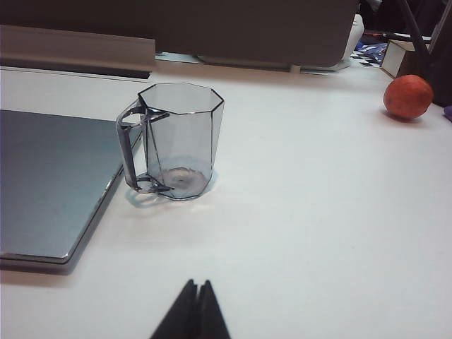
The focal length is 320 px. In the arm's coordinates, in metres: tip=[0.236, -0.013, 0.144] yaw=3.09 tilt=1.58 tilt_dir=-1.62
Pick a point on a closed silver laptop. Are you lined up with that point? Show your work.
Closed silver laptop: pixel (49, 183)
Spot straight below the gripper: below the picture
Gap right in the picture: about -0.155 m
Gap up in the picture: about 0.187 m
Picture right, in the arm's axes = (cos(yaw), sin(yaw)) = (cos(3.09), sin(3.09)) = (-0.999, 0.052)
Picture up, in the arm's axes = (-sin(yaw), cos(yaw)) = (-0.052, -0.999)
Move = gap right * picture right + gap up * picture up = -0.155 * (-0.999, 0.052) + 0.187 * (-0.052, -0.999) = (0.145, -0.195) m
Target = tip + move = (0.236, -0.013) + (0.145, -0.195) = (0.381, -0.208) m
Distance to move = sqrt(0.145^2 + (-0.195)^2) = 0.243 m
Lined up (within 0.02 m)? 0.243 >= 0.02, so no
